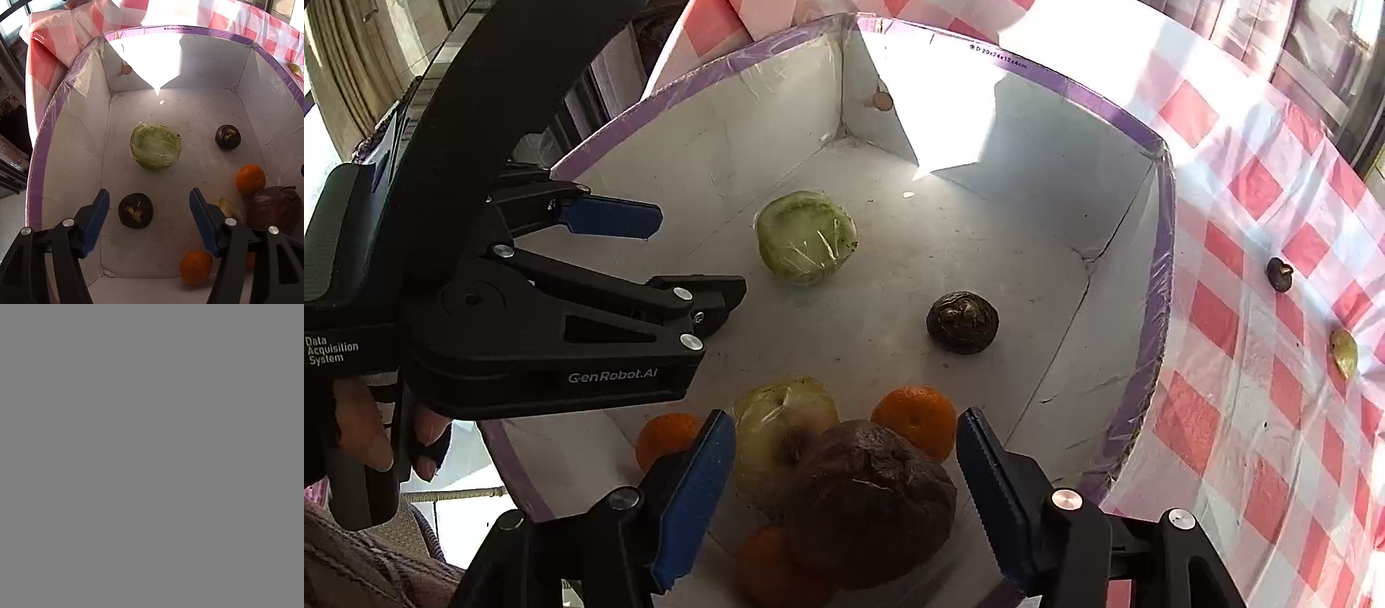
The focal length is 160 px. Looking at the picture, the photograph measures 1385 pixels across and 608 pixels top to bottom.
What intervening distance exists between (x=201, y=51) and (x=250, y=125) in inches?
5.70

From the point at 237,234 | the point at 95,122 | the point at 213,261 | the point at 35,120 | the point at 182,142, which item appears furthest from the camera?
the point at 182,142

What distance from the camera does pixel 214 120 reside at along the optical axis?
9.15 inches

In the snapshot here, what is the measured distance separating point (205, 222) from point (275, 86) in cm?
20.2

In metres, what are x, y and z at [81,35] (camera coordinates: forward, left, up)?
(0.157, 0.098, 0.162)

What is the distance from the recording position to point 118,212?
165 mm

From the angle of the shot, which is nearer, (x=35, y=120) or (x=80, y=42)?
(x=35, y=120)

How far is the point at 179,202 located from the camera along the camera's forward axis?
0.600 ft

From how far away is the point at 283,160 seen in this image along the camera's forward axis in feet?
0.513

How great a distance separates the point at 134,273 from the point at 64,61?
24.9 cm

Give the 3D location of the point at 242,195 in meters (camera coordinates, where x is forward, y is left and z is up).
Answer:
(0.172, -0.116, -0.055)

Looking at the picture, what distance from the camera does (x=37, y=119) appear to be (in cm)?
10.3

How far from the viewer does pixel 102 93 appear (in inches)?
8.61

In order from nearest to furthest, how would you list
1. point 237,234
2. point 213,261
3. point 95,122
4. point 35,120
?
1. point 237,234
2. point 35,120
3. point 213,261
4. point 95,122

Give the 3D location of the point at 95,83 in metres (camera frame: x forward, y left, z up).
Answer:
(0.189, 0.076, 0.093)

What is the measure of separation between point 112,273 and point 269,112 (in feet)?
0.993

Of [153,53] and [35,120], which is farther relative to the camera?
[153,53]

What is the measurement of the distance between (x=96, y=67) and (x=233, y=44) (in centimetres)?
21.0

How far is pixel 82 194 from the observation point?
0.148 metres

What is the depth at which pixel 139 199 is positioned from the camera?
0.555 ft

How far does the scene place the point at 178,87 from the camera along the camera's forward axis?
0.266 m

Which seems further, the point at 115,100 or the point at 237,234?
the point at 115,100
